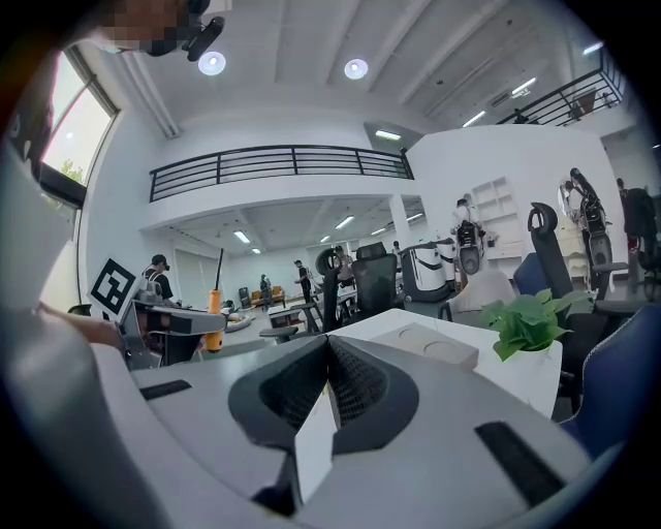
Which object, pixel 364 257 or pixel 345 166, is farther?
pixel 345 166

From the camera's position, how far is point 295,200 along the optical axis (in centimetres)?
274.7

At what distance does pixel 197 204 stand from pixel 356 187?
2.989 m

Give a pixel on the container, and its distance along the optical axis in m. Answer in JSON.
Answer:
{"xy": [435, 344], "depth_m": 0.321}

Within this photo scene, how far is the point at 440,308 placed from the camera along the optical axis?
90.2 cm

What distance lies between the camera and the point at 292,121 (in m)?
2.982

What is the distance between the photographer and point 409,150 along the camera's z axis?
3434mm

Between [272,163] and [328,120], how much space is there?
217.5 cm

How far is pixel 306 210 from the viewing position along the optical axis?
3.821 m

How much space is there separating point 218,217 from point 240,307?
420.2 cm

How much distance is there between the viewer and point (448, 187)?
2672mm

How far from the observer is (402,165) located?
12.191ft

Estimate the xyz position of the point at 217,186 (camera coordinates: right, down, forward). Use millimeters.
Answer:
(-1980, -1289, 2197)

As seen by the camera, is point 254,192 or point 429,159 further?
point 429,159

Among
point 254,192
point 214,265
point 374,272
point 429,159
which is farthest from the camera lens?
point 214,265

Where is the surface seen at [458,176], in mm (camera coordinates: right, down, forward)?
(2568, -1715, 2404)

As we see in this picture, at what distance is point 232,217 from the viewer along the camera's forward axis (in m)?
3.214

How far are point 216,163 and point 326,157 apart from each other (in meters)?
2.306
